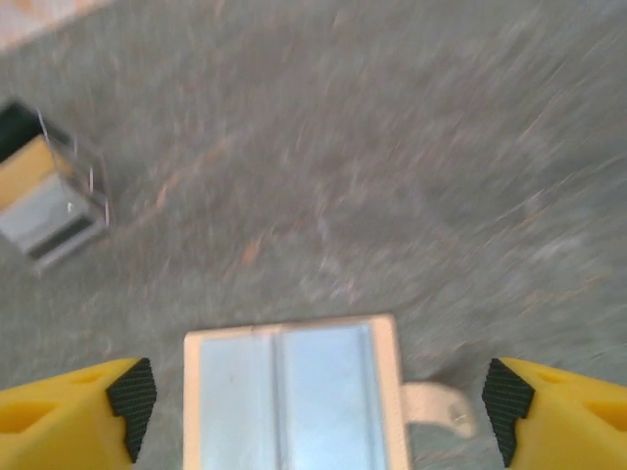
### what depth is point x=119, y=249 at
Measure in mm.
351

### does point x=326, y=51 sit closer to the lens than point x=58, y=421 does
No.

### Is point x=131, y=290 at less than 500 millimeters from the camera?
Yes.

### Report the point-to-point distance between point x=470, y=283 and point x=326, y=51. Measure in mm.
217

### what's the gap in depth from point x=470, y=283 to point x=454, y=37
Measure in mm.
43

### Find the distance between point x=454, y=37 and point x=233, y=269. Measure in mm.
239

